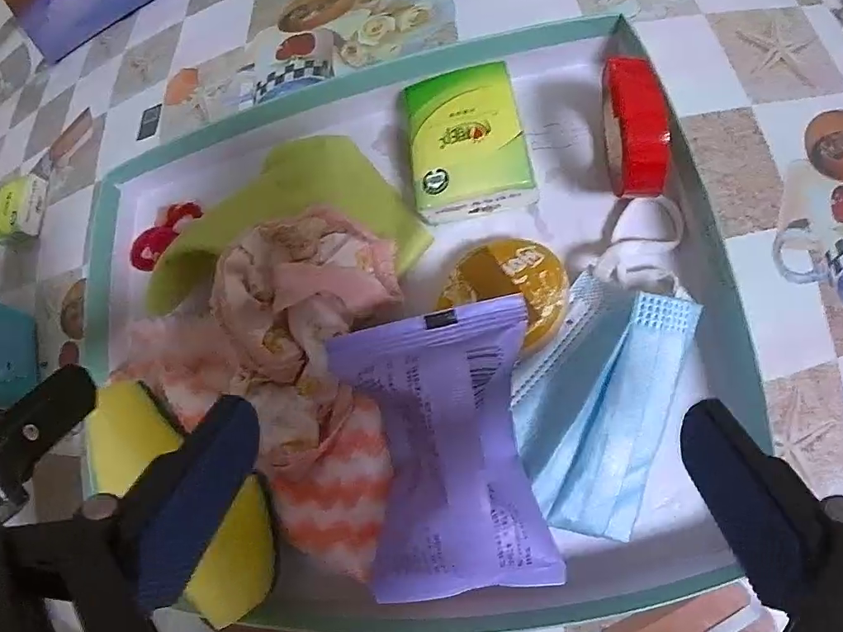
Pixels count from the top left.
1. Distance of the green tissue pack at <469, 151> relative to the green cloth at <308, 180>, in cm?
7.7
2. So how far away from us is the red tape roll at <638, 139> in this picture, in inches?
6.3
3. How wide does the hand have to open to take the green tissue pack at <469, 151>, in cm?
4.8
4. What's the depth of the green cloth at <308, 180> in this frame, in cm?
22.2
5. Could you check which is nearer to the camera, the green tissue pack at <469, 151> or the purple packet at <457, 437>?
purple packet
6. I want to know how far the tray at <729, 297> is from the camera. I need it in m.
0.163
